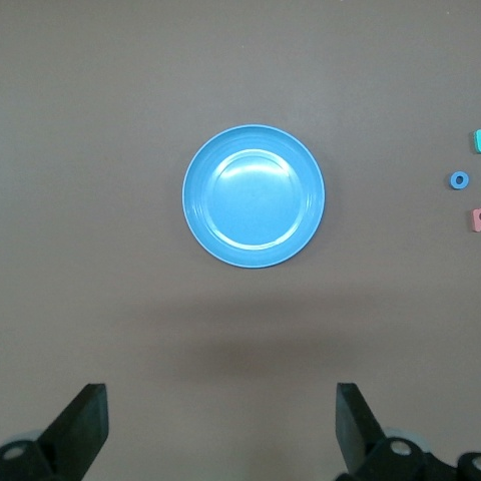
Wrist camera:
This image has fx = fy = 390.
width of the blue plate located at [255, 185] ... 19.7 centimeters.
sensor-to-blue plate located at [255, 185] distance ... 55.4 centimeters.
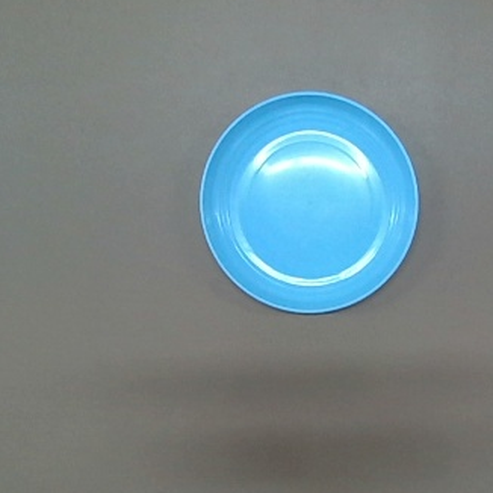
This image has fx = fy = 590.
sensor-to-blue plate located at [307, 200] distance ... 54.6 centimeters.
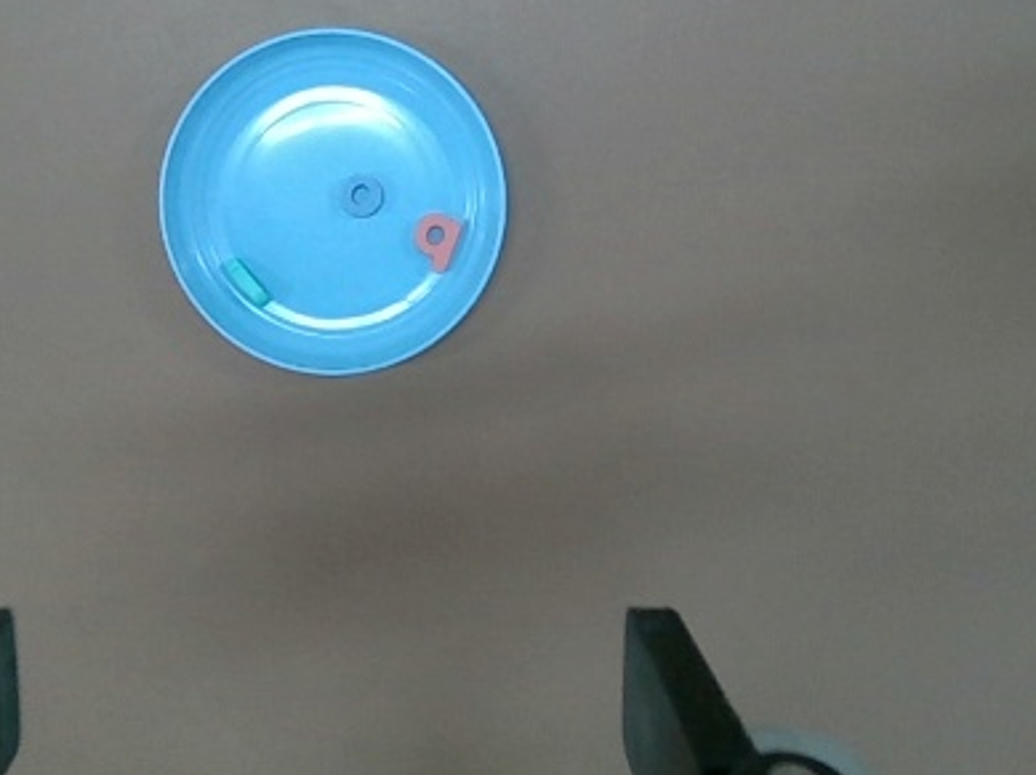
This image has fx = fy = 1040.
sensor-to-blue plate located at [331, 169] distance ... 60.2 centimeters.
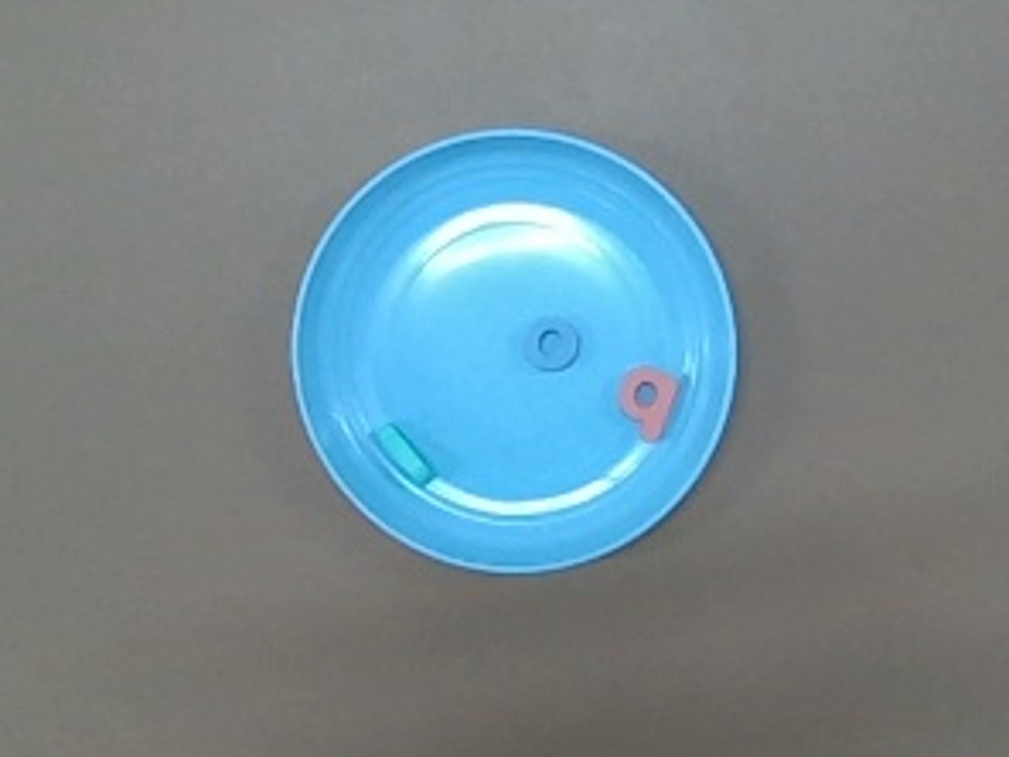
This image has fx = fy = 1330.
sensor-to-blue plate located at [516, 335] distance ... 60.3 centimeters.
